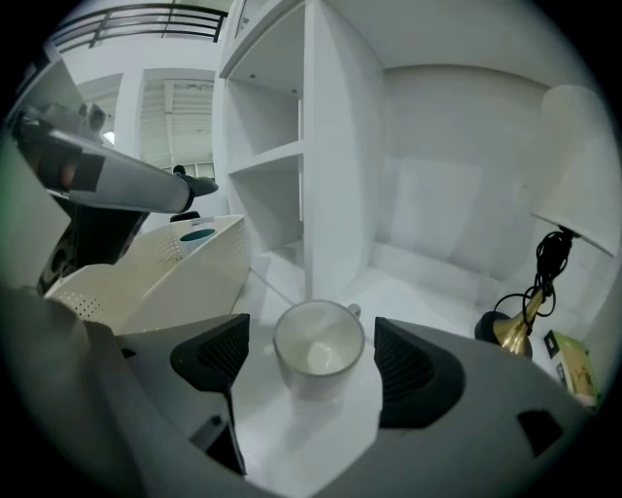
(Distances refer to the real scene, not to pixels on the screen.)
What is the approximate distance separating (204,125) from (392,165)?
13.160ft

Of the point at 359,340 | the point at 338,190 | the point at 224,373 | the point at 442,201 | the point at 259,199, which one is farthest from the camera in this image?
the point at 259,199

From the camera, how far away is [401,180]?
0.280m

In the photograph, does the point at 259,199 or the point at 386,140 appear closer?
the point at 386,140

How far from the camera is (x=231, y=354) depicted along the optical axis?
0.066 meters

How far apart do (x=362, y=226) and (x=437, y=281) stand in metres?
0.221

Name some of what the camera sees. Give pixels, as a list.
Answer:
- white cup (318, 347)

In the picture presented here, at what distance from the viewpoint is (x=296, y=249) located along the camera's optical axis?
452 millimetres

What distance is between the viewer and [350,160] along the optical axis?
0.578 ft

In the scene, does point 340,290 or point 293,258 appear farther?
point 293,258

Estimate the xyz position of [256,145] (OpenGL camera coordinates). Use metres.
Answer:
(-0.140, 0.256, -0.316)

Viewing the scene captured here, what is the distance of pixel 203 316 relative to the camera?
0.151 m

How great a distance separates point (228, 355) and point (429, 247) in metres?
0.382

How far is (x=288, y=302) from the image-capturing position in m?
0.264

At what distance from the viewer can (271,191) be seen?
0.392 metres

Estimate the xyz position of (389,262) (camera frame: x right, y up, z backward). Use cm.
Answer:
(19.0, -3.8, -33.6)

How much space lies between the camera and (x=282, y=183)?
1.344ft

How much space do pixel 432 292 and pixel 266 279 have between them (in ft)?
1.231
